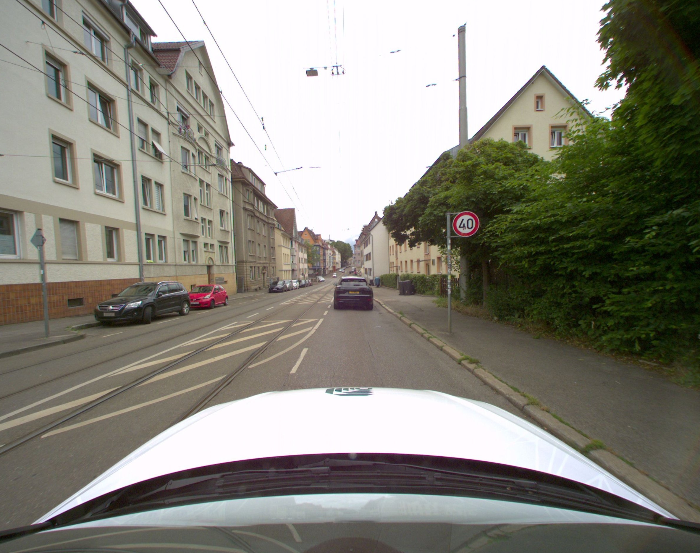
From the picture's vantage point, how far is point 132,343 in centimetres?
742

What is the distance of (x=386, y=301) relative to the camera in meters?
16.3

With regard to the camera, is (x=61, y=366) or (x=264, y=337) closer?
(x=61, y=366)

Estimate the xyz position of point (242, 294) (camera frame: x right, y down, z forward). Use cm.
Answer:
(-1078, 179, 2828)

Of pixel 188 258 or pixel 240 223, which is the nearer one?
pixel 188 258

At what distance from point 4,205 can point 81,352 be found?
24.6ft

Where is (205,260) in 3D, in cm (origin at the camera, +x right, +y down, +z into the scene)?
(-1208, -130, 2367)

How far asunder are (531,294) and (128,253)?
18.4 meters

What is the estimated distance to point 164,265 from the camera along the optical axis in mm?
18261

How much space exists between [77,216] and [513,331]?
17232 millimetres

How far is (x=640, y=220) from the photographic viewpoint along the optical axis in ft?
11.6

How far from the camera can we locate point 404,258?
36964 millimetres

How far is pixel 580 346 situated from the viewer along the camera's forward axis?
5346 millimetres

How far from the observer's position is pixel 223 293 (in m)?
18.5

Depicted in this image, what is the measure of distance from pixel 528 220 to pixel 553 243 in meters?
0.98

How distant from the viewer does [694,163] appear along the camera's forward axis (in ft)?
10.2

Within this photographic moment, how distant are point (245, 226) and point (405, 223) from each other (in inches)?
1103

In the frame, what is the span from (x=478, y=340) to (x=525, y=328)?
1.60 metres

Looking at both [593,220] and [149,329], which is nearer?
[593,220]

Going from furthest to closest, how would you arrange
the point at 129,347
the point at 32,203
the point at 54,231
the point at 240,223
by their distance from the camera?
1. the point at 240,223
2. the point at 54,231
3. the point at 32,203
4. the point at 129,347

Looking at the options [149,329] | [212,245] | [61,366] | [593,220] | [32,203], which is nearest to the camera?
[593,220]

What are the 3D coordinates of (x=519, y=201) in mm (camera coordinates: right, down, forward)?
(4127, -1805, 7105)

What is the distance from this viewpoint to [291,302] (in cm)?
1849
